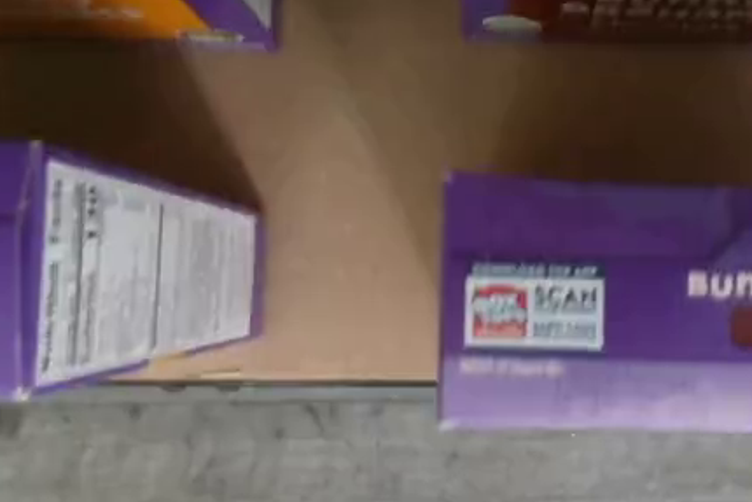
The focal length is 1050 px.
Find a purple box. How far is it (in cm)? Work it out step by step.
Pixel: (65, 271)
Edges: (84, 380), (88, 161)
Size in the image = √((88 - 84)² + (380 - 161)²) = 219 px
True size ≈ 4.4 cm
Distance from the camera = focal length × true size / size in the image = 1050 × 4.4 / 219 = 21.1 cm
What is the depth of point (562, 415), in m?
0.189
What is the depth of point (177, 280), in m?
0.279
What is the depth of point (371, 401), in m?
0.457
